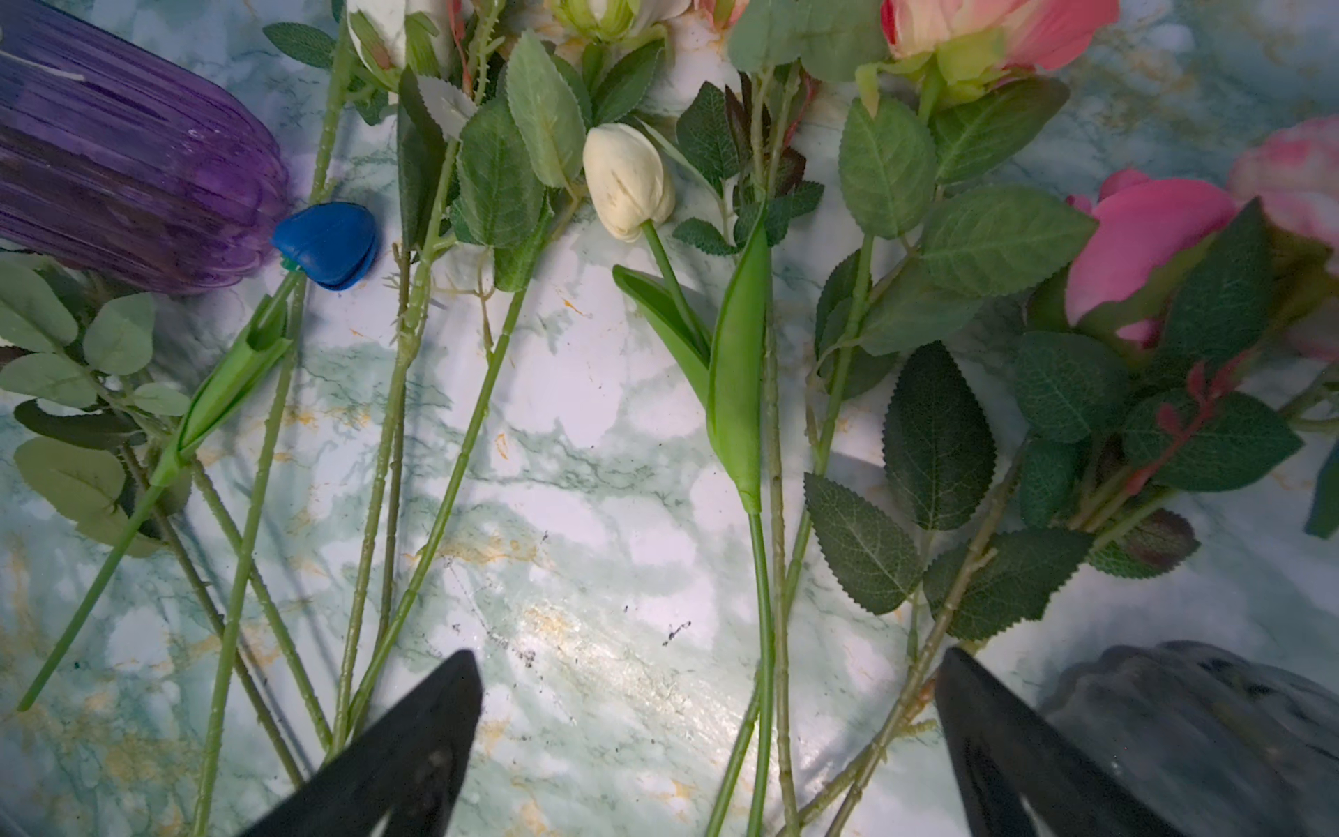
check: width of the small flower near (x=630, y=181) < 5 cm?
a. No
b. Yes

b.

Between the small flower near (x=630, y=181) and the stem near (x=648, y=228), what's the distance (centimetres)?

1.8 cm.

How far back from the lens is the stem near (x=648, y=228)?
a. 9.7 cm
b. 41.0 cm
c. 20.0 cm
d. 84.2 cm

c.

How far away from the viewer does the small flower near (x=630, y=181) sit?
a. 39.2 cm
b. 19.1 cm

b.

